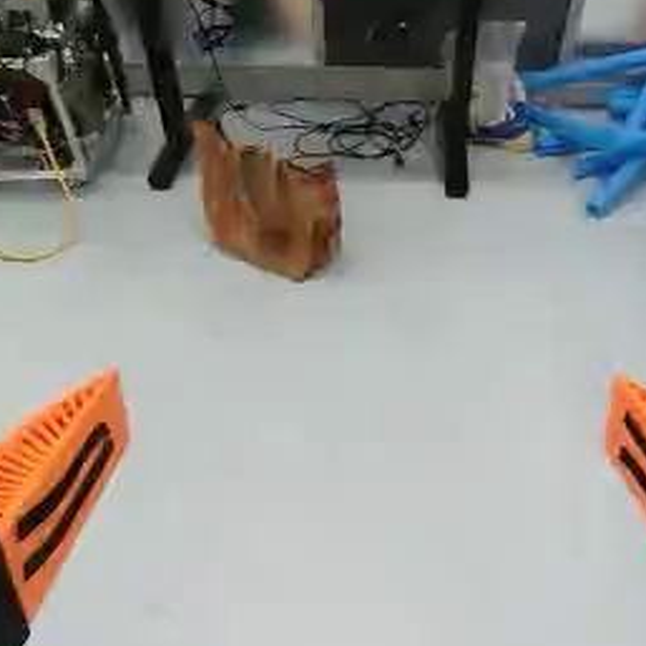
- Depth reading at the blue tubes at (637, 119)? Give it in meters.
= 1.78
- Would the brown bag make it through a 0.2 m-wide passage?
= No
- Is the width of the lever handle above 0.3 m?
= No lever handle in view
